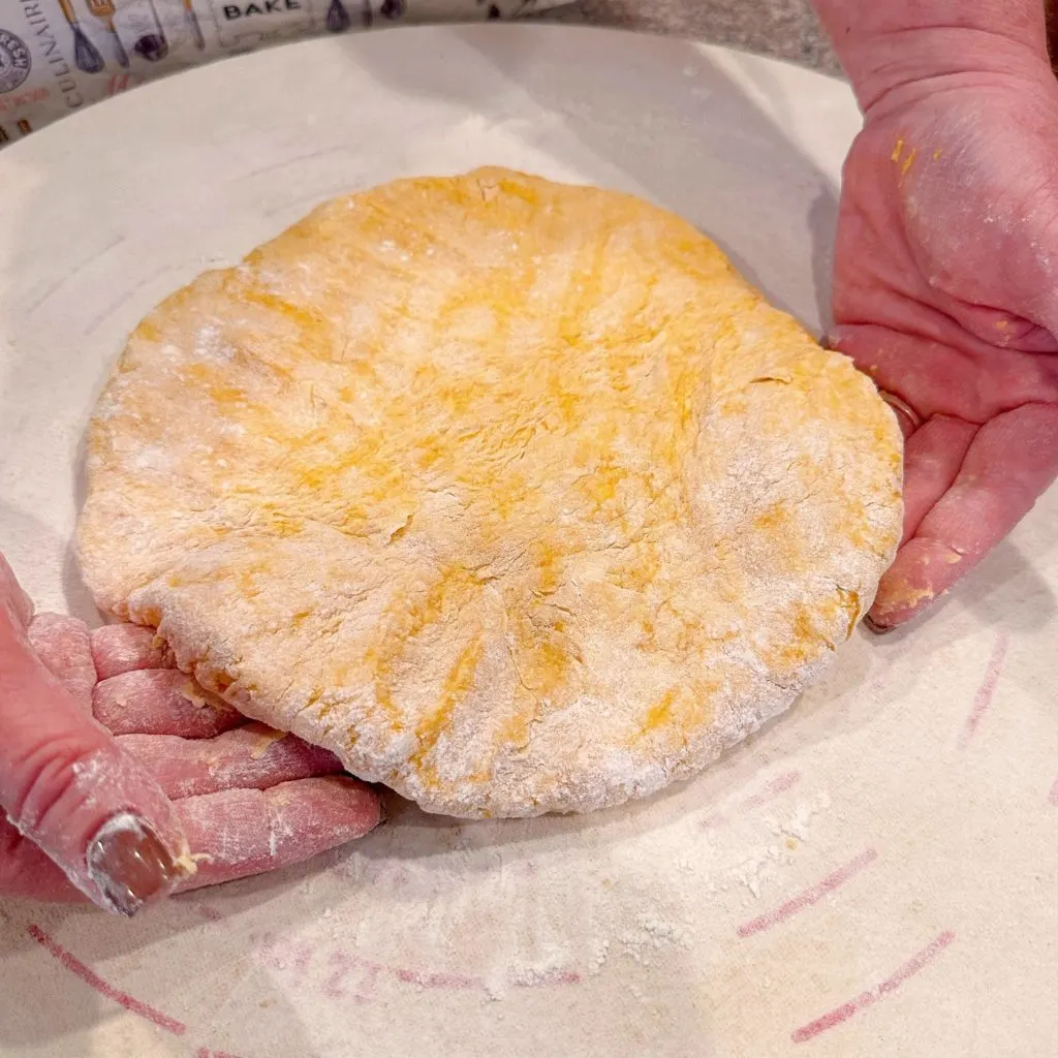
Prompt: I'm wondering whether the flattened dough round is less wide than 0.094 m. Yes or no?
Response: no

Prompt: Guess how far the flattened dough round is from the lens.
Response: 0.385 m

